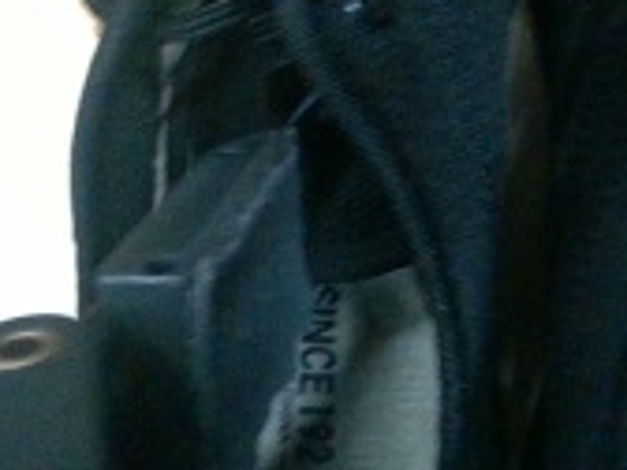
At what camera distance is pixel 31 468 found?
0.207 feet

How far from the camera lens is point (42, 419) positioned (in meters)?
0.067

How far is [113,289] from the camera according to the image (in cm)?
7.5

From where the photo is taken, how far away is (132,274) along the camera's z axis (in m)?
0.075
